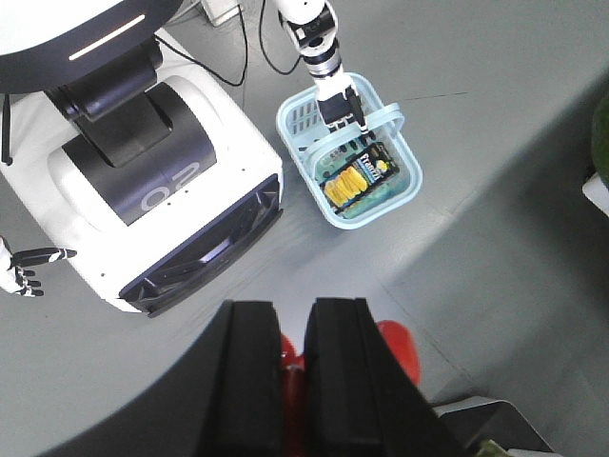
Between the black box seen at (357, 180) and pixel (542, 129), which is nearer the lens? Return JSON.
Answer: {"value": "black box seen at (357, 180)"}
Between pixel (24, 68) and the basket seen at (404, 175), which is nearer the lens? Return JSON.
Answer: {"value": "pixel (24, 68)"}
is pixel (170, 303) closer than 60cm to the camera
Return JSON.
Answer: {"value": false}
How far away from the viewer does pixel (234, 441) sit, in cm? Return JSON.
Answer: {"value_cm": 7.4}
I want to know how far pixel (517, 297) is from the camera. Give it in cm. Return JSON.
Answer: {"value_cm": 116.9}
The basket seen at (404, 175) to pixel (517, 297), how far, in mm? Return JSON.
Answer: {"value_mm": 436}
